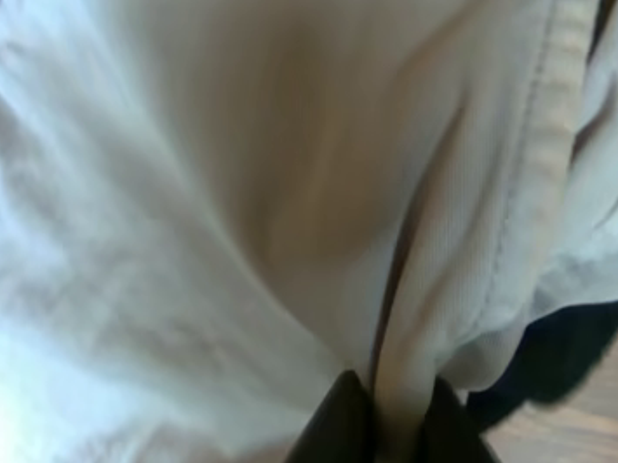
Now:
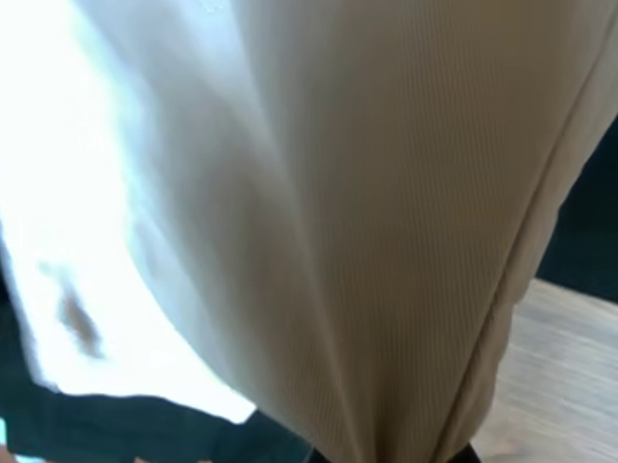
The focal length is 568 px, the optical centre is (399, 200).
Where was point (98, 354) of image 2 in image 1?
out of view
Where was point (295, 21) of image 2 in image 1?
[286, 292]
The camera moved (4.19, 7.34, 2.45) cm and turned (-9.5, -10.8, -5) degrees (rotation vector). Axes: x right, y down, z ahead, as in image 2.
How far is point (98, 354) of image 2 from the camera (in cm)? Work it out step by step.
In image 1: out of view, so can't triangulate
Depth by eye ≈ 34.4 cm
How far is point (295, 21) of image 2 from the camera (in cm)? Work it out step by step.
In image 1: (286, 292)
Lens distortion: small
With the camera's turn undone = (286, 292) rotated by (9.5, 10.8, 5) degrees = (392, 191)
Parallax in y = 191 - 21 = 170 px
Pixels from centre = 191 - 200 = -9 px
Depth = (focal length · move down - pixels from centre · move ahead) / parallax = (568 · 7.34 - (-9) · 2.45) / 170 = (4169.12 - (-22.05)) / 170 = 4191.17 / 170 = 24.7 cm
